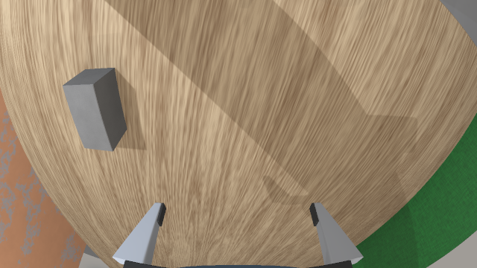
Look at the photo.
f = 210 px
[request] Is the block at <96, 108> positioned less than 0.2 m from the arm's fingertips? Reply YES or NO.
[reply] YES.
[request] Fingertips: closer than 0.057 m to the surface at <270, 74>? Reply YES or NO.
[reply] NO.
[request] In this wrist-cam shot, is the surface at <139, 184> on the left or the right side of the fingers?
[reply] Left.
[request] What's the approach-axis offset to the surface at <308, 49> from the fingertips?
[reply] 0.121 m.
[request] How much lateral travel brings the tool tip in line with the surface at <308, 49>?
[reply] Right by 0.068 m.
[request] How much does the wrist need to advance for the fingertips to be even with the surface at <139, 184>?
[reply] 0.123 m.
